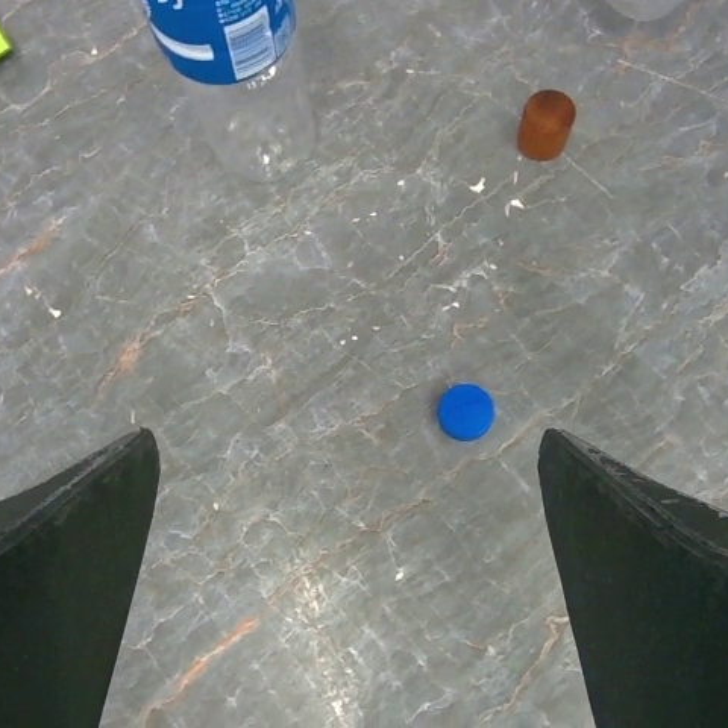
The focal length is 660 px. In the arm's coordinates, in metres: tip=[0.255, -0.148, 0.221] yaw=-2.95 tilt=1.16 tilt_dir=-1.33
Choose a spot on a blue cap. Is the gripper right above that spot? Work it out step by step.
Blue cap: pixel (466, 411)
Spot straight below the gripper: (393, 506)
Offset right in the image ≈ 0.041 m
Offset up in the image ≈ 0.048 m
Image right, in the arm's axes = (cos(yaw), sin(yaw)) = (cos(-2.95), sin(-2.95)) = (-0.982, -0.190)
Image up, in the arm's axes = (-sin(yaw), cos(yaw)) = (0.190, -0.982)
Move = offset right · image right + offset up · image up = 0.041 · (-0.982, -0.190) + 0.048 · (0.190, -0.982) = (-0.031, -0.055) m
Goal = tip + move = (0.255, -0.148) + (-0.031, -0.055) = (0.224, -0.203) m
Length of the move = √((-0.031)² + (-0.055)²) = 0.063 m
Lined up (within 0.02 m)? 0.063 ≥ 0.02, so no
